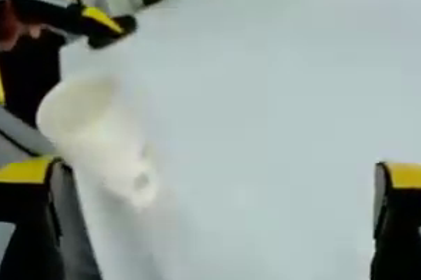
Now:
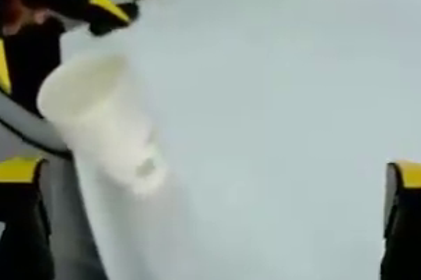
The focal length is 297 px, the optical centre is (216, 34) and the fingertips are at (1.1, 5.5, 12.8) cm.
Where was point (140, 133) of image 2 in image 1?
[135, 147]
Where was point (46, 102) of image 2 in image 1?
[44, 120]
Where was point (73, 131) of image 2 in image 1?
[70, 148]
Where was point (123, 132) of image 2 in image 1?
[118, 147]
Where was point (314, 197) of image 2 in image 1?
[306, 203]
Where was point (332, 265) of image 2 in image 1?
[324, 267]
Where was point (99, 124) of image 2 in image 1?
[95, 141]
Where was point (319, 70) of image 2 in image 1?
[314, 81]
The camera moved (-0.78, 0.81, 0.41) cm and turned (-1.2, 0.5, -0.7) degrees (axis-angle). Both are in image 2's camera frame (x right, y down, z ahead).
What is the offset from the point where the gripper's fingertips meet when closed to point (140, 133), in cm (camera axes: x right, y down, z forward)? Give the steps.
Same point in image 1: (135, 147)
Lens distortion: too large to triangulate
Estimated depth: about 19.2 cm
Right of the camera: about -5.2 cm
Down from the camera: about 6.8 cm
From the fingertips = (right, down, depth) - fingertips = (-5.2, 6.8, 19.2) - (1.1, 5.5, 12.8) = (-6.3, 1.3, 6.4) cm
Is that point where the fingertips would close? no
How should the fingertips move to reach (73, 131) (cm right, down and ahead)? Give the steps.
Same point in image 1: (70, 148)
Lens distortion: too large to triangulate
Estimated depth: about 16.5 cm
Right of the camera: about -9.1 cm
Down from the camera: about 6.2 cm
From the fingertips = (right, down, depth) - fingertips = (-9.1, 6.2, 16.5) - (1.1, 5.5, 12.8) = (-10.2, 0.7, 3.7) cm
Is that point where the fingertips would close? no
